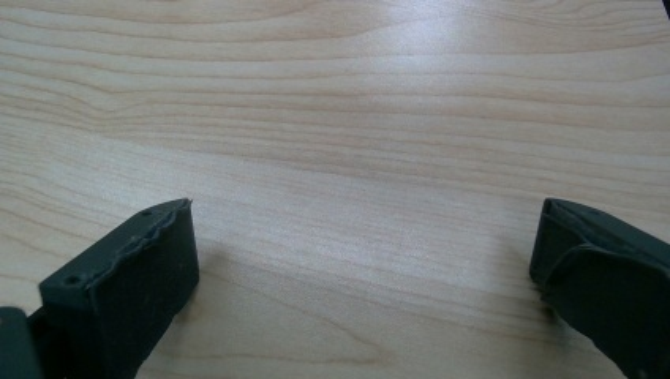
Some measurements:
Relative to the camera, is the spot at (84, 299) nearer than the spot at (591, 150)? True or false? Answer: True.
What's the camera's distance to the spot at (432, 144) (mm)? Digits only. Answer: 138
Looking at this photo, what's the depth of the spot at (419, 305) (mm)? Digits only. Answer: 118
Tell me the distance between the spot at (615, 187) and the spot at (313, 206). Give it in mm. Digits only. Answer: 114
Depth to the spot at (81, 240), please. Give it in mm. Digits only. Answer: 134
